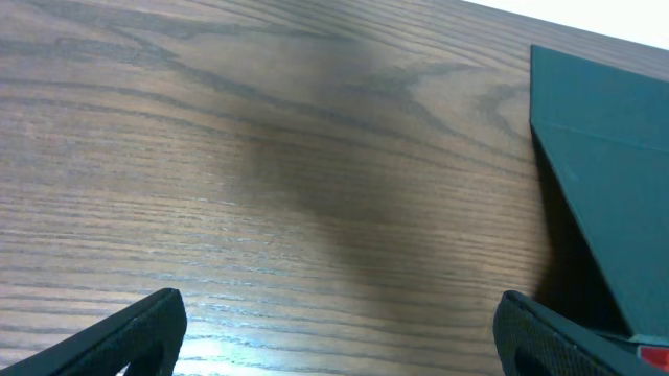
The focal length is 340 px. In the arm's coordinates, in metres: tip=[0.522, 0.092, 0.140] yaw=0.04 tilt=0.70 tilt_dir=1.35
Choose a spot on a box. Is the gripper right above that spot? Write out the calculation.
Box: pixel (606, 157)
Where the gripper would land: (291, 280)
Offset right in the picture ≈ 0.280 m
Offset up in the picture ≈ 0.109 m
Picture right, in the arm's axes = (cos(yaw), sin(yaw)) = (cos(0.04), sin(0.04)) = (0.999, 0.040)
Picture up, in the arm's axes = (-sin(yaw), cos(yaw)) = (-0.040, 0.999)
Move = offset right · picture right + offset up · picture up = 0.280 · (0.999, 0.040) + 0.109 · (-0.040, 0.999) = (0.275, 0.120) m
Target = tip + move = (0.522, 0.092) + (0.275, 0.120) = (0.797, 0.212) m
Distance to move = √(0.275² + 0.120²) = 0.300 m
Lined up (within 0.02 m)? 0.300 ≥ 0.02, so no
